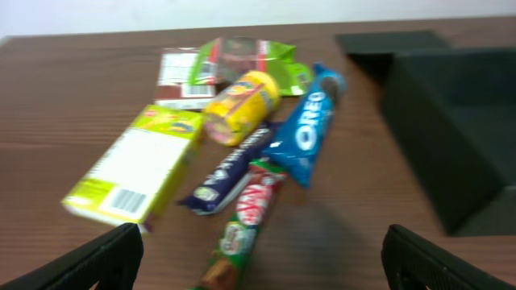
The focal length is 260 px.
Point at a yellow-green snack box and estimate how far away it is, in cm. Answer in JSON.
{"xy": [121, 194], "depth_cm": 23.7}
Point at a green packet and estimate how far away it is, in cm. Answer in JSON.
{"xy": [231, 55], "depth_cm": 39.6}
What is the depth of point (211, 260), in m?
0.200
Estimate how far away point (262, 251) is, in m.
0.224
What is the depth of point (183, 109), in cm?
33.1
